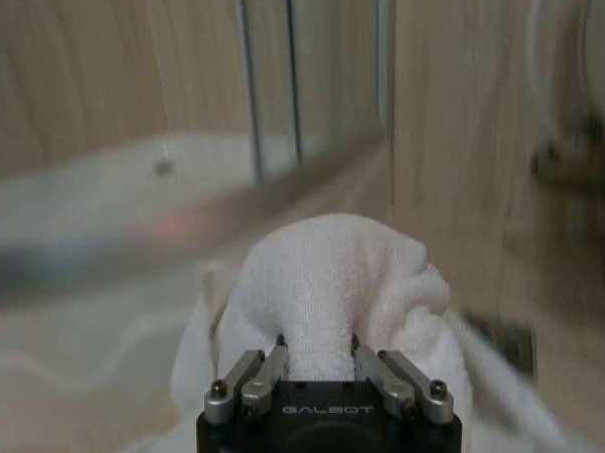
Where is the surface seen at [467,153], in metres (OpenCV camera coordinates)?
(0.378, -0.125, 0.752)

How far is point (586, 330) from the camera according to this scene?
0.491 m

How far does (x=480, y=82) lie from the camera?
0.705 meters

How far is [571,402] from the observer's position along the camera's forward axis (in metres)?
0.402

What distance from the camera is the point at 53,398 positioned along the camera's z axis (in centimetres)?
41.3

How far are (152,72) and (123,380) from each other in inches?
40.12

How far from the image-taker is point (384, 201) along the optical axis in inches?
33.93

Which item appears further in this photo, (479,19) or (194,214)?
(479,19)

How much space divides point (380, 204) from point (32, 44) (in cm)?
101.2

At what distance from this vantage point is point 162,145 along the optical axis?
1160mm

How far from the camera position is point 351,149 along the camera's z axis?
723 mm

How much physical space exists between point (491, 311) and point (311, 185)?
345 millimetres

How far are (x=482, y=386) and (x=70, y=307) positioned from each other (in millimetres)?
511

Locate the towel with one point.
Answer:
(329, 293)

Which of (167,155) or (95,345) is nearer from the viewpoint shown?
(95,345)

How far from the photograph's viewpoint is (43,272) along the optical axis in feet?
1.296

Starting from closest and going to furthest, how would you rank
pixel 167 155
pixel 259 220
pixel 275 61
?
pixel 259 220 → pixel 275 61 → pixel 167 155

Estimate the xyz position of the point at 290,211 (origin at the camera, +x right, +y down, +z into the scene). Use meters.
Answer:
(-0.020, -0.019, 0.554)
